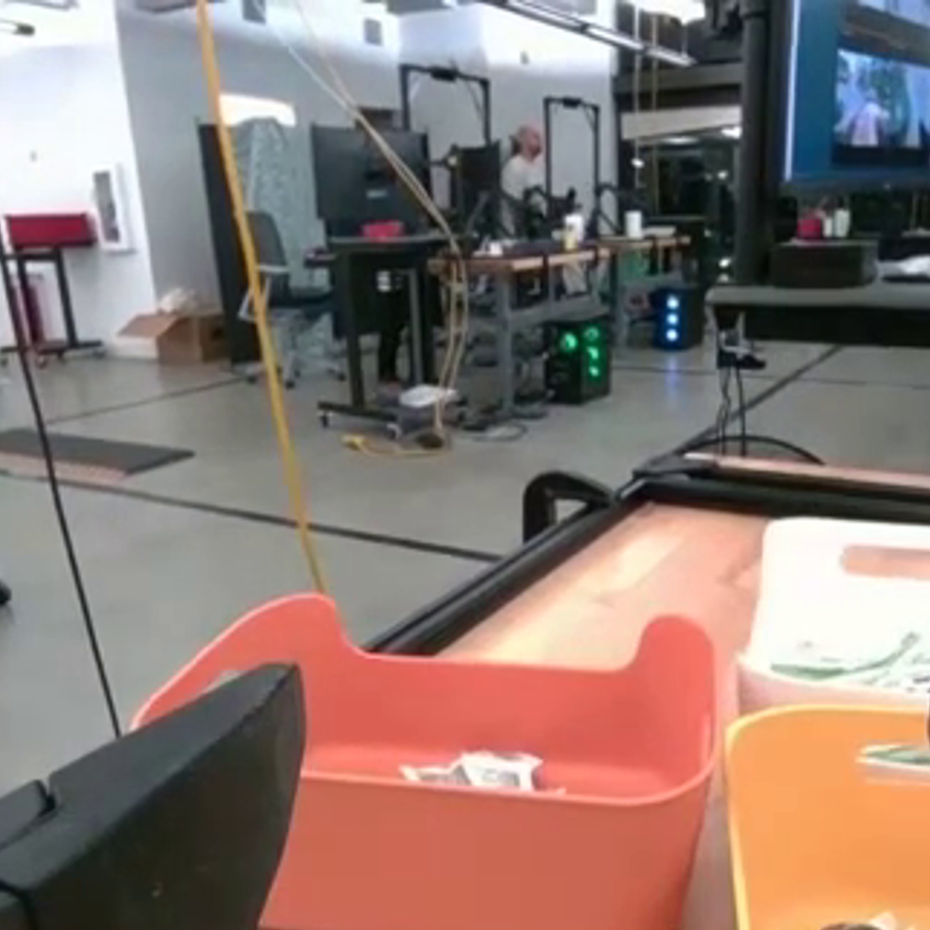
Along the gripper's own axes, the orange tray at [524, 876] is offset from the fingertips by 1.2 cm left, 14.9 cm down and 14.4 cm forward.
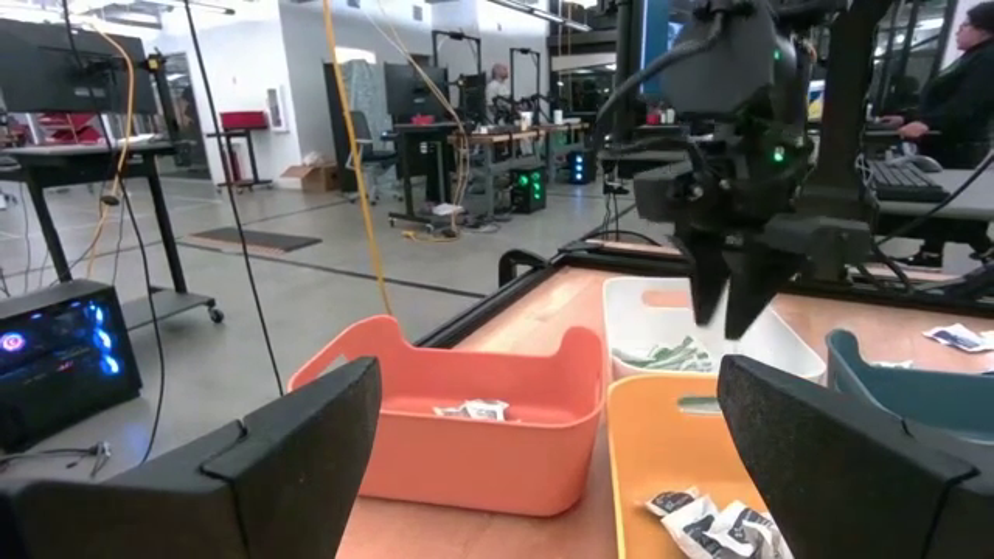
Along the gripper's own axes, the orange tray at [502, 466] is offset from the fingertips by 1.0 cm left, 14.7 cm down and 14.5 cm forward.
